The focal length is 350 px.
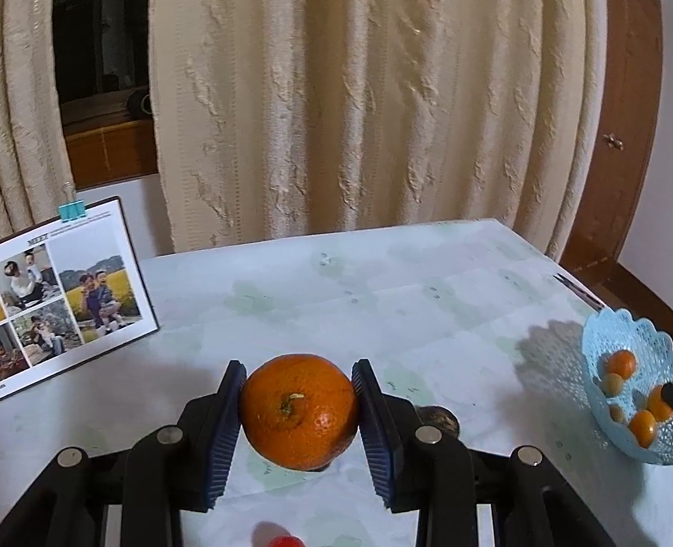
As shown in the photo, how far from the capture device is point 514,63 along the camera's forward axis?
2.207 feet

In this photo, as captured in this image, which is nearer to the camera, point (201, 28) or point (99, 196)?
point (201, 28)

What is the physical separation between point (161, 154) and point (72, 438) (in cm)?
43.3

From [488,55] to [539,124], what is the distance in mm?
289

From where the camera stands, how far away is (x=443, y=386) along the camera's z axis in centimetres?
29.5

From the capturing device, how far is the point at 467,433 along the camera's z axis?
0.25m

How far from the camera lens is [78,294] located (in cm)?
25.9

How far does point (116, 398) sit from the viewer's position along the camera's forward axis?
0.807 ft

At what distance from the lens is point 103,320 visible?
0.28m

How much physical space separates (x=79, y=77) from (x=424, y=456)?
929 millimetres

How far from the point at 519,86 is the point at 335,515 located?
946 millimetres

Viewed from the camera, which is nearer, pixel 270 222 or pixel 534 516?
pixel 534 516

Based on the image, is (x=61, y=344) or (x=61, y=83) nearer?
(x=61, y=344)

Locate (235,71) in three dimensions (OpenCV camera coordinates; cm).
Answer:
(-15.9, -33.9, 48.7)

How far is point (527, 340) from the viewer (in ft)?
1.16

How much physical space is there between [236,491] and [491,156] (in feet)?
2.85

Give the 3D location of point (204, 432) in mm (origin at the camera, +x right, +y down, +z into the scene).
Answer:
(-32, 39, 74)

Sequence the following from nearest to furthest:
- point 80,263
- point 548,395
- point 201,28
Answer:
point 80,263
point 548,395
point 201,28

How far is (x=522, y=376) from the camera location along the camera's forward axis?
30.7cm

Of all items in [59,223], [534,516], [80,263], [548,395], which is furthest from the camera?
[548,395]

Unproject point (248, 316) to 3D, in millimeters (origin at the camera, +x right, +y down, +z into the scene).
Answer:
(-93, 45, 355)

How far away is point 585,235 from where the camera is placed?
1461mm

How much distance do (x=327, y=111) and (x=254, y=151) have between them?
16.3 centimetres
